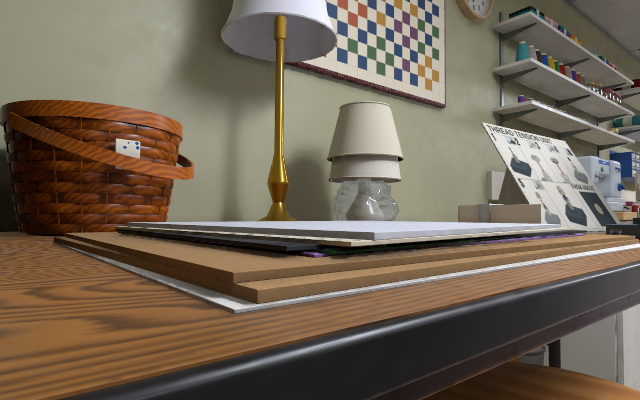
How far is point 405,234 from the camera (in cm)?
28.0

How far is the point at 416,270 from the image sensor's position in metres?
0.236

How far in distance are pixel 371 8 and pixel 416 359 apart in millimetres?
1553

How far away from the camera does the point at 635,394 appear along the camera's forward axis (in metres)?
0.552

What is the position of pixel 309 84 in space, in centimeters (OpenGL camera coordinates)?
(-3.4, 37.7, -134.7)

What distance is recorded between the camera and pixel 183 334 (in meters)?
0.130

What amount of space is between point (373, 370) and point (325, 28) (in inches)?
44.45

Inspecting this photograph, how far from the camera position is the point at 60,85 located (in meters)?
0.910

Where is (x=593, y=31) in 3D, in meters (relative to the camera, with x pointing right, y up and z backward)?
(1.995, 1.229, -3.012)

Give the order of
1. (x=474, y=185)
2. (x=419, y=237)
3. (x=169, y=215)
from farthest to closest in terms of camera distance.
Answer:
(x=474, y=185)
(x=169, y=215)
(x=419, y=237)

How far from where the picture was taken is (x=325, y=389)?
127mm

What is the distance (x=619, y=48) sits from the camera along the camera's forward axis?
3.382 meters

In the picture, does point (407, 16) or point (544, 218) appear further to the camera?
point (407, 16)

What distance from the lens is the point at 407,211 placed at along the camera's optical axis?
64.68 inches

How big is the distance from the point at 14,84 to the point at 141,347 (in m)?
0.985

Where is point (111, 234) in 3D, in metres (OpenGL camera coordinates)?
(-0.251, -0.041, -0.497)

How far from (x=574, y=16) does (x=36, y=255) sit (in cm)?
337.9

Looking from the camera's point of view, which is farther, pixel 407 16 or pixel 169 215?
pixel 407 16

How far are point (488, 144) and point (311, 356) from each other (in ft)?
6.958

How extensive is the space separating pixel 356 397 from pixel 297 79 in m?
1.267

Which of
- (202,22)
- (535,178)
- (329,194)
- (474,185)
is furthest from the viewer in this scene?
(474,185)

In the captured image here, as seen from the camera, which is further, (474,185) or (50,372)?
(474,185)

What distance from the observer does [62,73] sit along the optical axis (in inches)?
35.92
